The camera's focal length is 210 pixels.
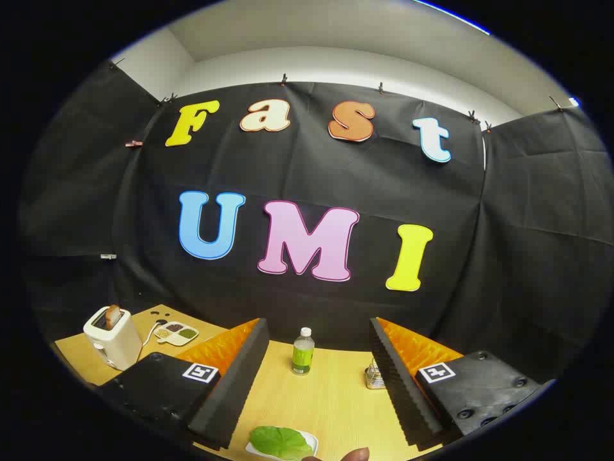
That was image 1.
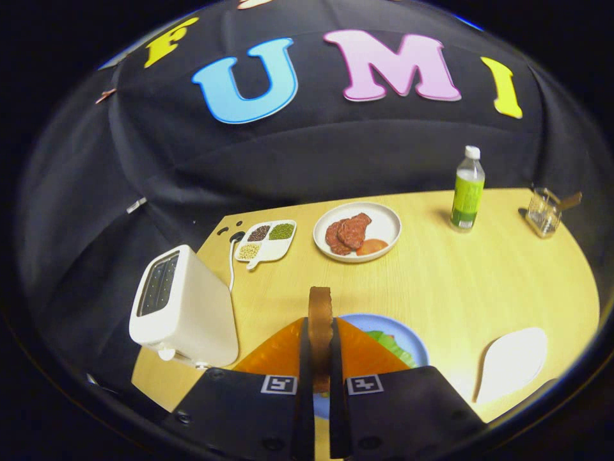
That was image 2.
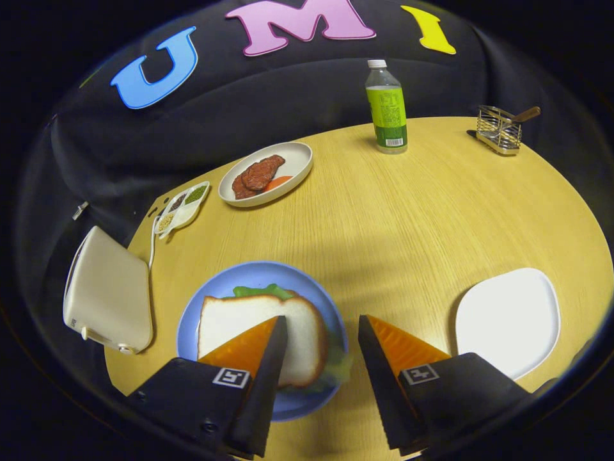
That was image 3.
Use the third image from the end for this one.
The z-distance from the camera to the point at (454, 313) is 71.9 cm.
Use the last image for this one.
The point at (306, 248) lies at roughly 26.6 cm from the camera.
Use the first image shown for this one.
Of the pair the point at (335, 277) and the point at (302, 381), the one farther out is the point at (335, 277).
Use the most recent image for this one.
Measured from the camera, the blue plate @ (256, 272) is 23.3 cm away.
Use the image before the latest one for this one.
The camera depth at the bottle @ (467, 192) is 32.1 cm.
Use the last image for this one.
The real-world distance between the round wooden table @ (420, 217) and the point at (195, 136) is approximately 62.9 cm.
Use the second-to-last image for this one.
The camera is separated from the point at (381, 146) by 52.7 cm.
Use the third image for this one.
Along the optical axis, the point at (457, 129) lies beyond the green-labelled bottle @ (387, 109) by 8.4 cm.
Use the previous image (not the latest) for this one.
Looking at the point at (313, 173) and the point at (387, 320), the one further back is the point at (313, 173).
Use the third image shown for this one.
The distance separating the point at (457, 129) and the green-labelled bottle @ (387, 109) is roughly 25.5 cm.
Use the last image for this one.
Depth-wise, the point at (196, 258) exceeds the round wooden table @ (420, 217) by 8.3 cm.
